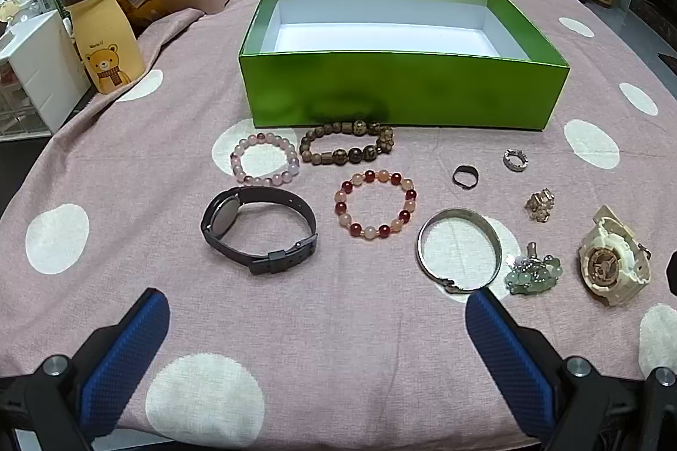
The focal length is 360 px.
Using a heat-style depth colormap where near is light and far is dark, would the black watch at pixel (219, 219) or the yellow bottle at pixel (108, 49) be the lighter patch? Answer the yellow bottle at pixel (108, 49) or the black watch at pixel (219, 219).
The black watch
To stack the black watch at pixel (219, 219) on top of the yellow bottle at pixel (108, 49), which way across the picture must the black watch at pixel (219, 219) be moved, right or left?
Left
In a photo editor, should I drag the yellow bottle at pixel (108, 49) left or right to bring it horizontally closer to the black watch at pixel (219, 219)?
Right
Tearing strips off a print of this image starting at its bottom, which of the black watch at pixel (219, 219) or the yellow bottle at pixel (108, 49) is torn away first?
The black watch
